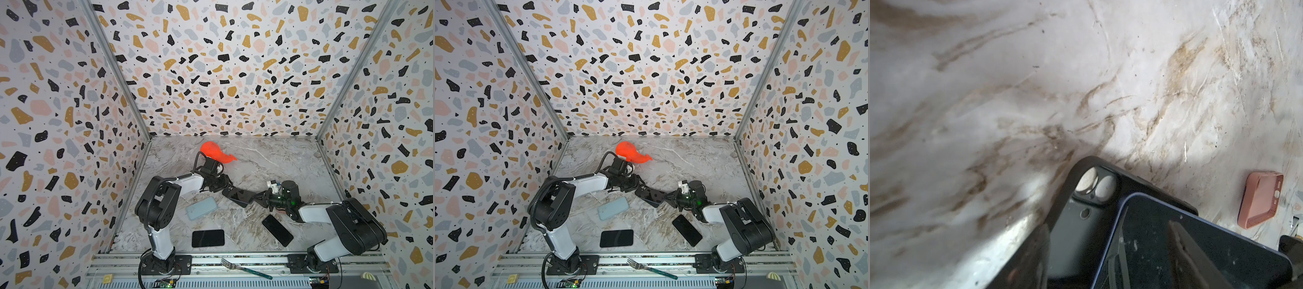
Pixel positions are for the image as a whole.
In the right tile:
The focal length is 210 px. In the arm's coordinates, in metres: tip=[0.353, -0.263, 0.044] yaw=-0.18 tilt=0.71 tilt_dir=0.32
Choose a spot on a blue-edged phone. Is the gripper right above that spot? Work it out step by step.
Blue-edged phone: at (1149, 239)
Going straight down, the gripper lands at: (1075, 209)
Gap right in the picture ≈ 0.040 m
Gap up in the picture ≈ -0.023 m
Picture right, in the arm's axes = (cos(yaw), sin(yaw)) = (cos(-0.18), sin(-0.18)) = (0.984, -0.179)
Picture up, in the arm's axes = (-sin(yaw), cos(yaw)) = (0.179, 0.984)
Move = gap right × picture right + gap up × picture up = 0.040 × (0.984, -0.179) + (-0.023) × (0.179, 0.984) = (0.035, -0.030) m
New position = tip + move = (0.353, -0.263) + (0.035, -0.030) = (0.388, -0.293) m
Length of the move = √(0.035² + (-0.030)²) = 0.046 m
Lined up (within 0.02 m)? 0.046 ≥ 0.02, so no
